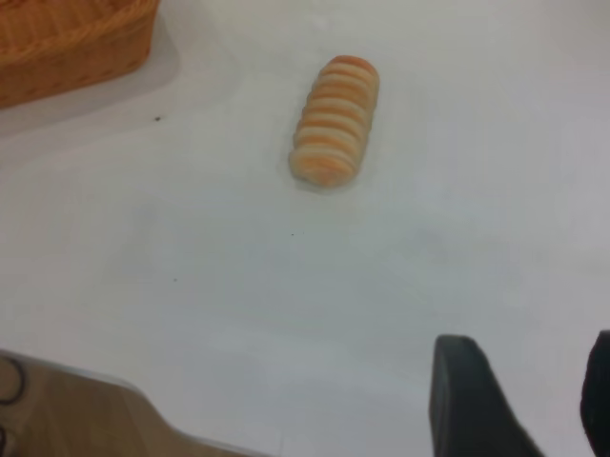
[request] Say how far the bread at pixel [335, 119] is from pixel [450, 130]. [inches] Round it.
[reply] 5 inches
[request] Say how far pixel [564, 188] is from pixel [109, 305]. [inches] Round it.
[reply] 16 inches
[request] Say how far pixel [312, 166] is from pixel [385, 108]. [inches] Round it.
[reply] 5 inches
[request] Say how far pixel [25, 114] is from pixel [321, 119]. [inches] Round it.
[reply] 11 inches
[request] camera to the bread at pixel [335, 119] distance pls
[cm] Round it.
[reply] 51 centimeters
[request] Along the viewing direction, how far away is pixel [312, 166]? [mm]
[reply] 492 millimeters
